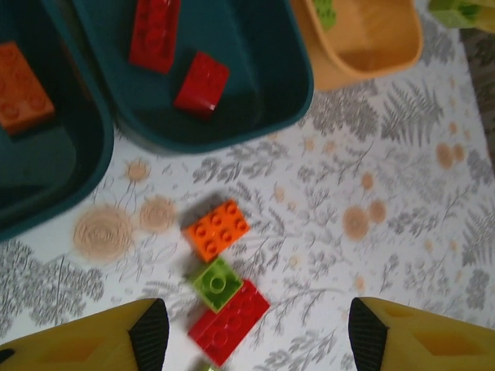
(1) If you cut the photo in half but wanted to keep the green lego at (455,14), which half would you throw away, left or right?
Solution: left
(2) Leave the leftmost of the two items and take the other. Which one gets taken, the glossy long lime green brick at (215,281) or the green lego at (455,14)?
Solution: the green lego
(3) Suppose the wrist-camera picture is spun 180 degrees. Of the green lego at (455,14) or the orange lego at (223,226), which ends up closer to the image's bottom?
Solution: the green lego
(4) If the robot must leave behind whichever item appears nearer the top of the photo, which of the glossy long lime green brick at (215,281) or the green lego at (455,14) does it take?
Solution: the glossy long lime green brick
